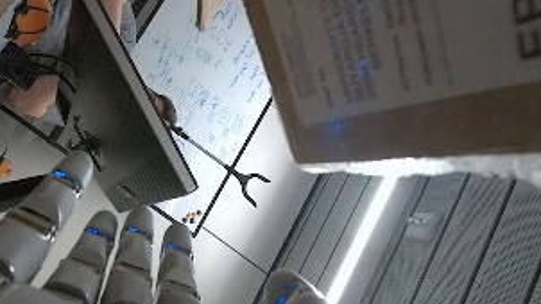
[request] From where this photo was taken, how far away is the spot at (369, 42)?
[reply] About 110mm.
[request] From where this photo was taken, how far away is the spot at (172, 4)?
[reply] About 2135mm.
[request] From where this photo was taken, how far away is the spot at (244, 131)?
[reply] About 2294mm.
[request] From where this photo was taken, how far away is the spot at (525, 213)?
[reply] About 1616mm.
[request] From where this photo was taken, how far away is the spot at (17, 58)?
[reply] About 856mm.
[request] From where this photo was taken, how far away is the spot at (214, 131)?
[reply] About 2205mm.
